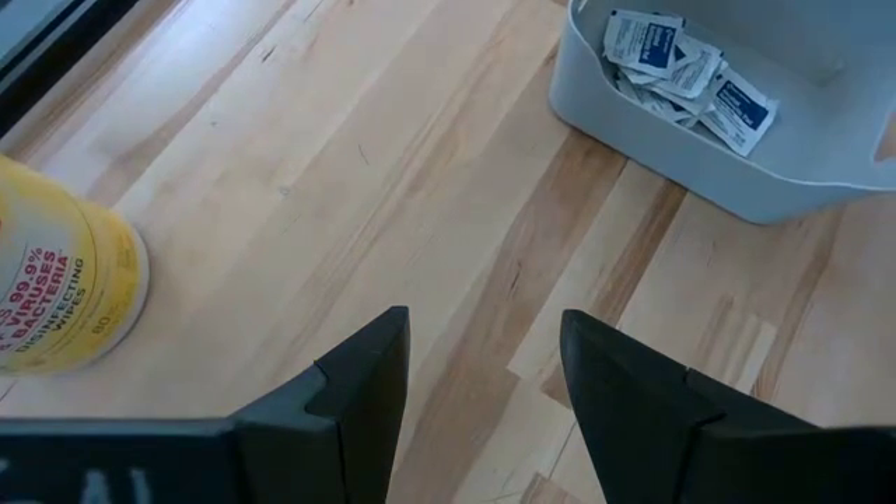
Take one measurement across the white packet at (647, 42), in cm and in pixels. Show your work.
Physical span ≈ 5.1 cm
Opposite edges: (605, 33), (673, 48)
Apparent span = √((673 − 605)² + (48 − 33)²) = 70 px
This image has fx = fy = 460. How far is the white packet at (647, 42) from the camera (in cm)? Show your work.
Distance from the camera = focal length × physical span / apparent span = 460 × 5.1 / 70 = 33.5 cm
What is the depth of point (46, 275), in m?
0.204
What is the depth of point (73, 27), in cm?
31.1
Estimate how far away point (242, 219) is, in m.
0.292
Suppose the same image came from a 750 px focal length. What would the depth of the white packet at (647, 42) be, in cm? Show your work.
Distance from the camera = focal length × physical span / apparent span = 750 × 5.1 / 70 = 54.6 cm
